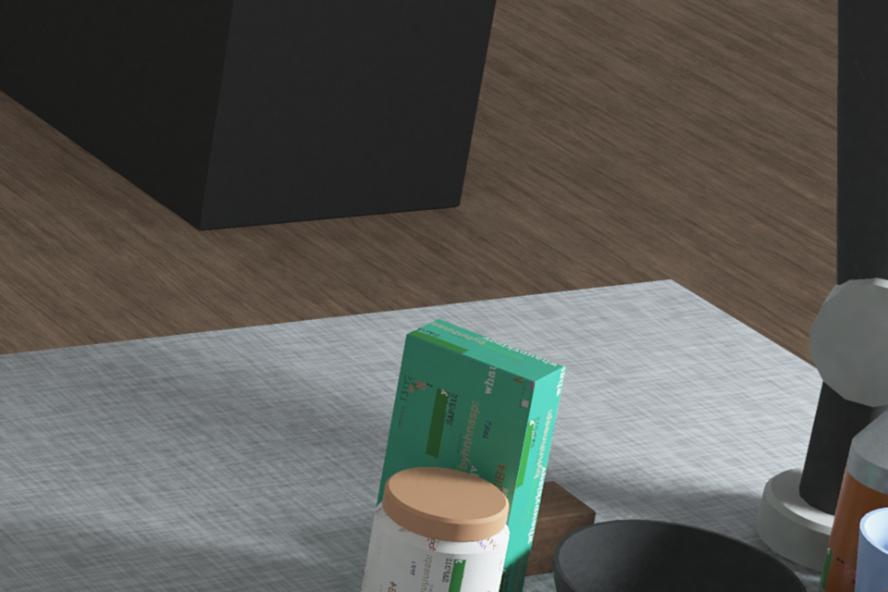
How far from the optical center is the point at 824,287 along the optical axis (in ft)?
16.828

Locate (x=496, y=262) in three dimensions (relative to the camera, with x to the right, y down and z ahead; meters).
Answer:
(0.074, -0.048, 4.999)

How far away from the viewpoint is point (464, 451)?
212.6cm

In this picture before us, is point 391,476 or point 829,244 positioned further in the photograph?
point 829,244

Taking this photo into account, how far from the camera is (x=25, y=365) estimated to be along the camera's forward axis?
2.431 metres

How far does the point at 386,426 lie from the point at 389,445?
0.284 meters

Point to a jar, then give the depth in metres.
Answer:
(437, 534), 2.058 metres

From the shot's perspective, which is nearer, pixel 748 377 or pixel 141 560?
pixel 141 560

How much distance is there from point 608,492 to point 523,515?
0.872 feet

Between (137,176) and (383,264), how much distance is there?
1.289ft

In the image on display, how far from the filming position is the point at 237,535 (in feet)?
7.341

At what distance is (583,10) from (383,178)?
127.0 cm

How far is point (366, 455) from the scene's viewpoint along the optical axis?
238.6 cm

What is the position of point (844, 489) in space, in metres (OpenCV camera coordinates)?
(0.257, 0.124, 2.249)

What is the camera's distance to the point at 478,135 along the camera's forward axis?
5.510m

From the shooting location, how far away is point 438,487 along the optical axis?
2.095 m

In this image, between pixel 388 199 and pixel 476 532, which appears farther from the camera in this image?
pixel 388 199

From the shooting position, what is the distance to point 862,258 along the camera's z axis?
2275mm
